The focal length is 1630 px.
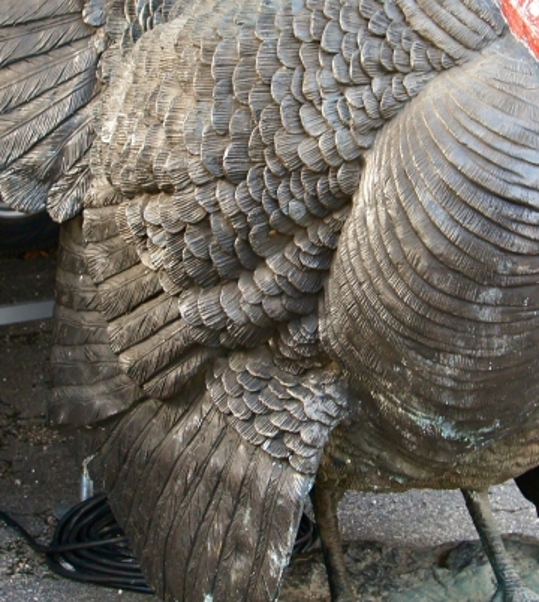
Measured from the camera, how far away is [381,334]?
222 centimetres

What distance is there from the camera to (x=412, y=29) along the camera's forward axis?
86.5 inches

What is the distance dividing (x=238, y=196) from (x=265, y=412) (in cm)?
34

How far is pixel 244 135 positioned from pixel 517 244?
1.44ft

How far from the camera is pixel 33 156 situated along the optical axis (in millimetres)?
2825

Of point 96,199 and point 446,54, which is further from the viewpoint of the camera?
point 96,199

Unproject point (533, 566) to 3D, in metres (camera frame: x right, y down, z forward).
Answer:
(0.49, 0.49, 3.03)

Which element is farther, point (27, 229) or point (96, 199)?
point (27, 229)

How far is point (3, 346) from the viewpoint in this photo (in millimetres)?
4457

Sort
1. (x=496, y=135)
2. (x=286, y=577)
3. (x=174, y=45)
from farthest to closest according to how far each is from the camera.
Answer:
1. (x=286, y=577)
2. (x=174, y=45)
3. (x=496, y=135)

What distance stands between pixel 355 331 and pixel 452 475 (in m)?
0.37

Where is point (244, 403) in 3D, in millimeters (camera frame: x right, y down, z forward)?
(-37, 153, 2455)

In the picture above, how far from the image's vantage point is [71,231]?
279cm

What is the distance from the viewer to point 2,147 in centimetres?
283

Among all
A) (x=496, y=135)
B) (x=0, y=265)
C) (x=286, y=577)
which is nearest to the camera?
(x=496, y=135)

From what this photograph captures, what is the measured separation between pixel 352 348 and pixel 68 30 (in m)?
0.92

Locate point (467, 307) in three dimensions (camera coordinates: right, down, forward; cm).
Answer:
(26, 1, 216)

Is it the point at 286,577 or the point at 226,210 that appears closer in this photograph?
the point at 226,210

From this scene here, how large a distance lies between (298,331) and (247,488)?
0.88 ft

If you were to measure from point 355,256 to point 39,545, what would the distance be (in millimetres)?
1376

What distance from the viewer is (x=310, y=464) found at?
7.93ft

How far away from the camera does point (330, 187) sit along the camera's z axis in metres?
2.25

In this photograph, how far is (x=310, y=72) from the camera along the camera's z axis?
88.9 inches
